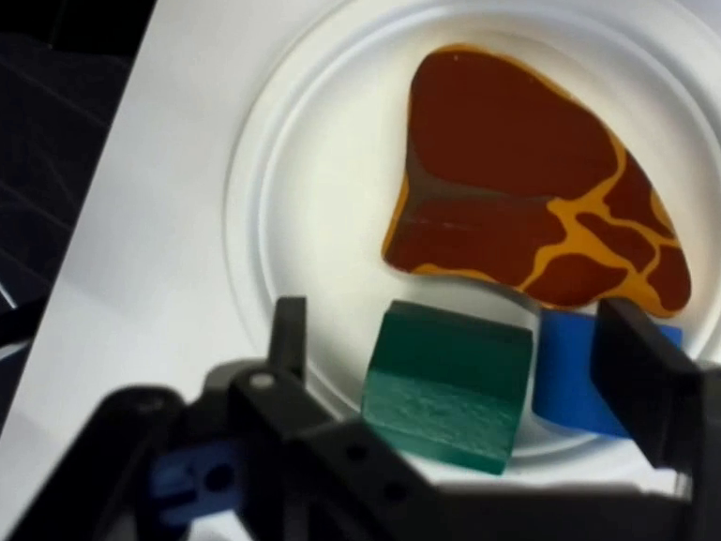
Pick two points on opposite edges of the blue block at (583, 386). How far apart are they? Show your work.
Actual size ≈ 3.0 cm
Opposite edges: (579, 428), (591, 316)
Apparent size = √((591 - 579)² + (428 - 316)²) = 113 px
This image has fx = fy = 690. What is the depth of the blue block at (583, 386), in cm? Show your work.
Distance from the camera = focal length · actual size / apparent size = 690 · 3.0 / 113 = 18.3 cm
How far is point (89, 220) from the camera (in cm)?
23.4
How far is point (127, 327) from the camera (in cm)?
24.0
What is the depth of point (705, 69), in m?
0.167
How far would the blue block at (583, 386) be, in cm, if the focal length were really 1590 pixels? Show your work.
Distance from the camera = focal length · actual size / apparent size = 1590 · 3.0 / 113 = 42.2 cm
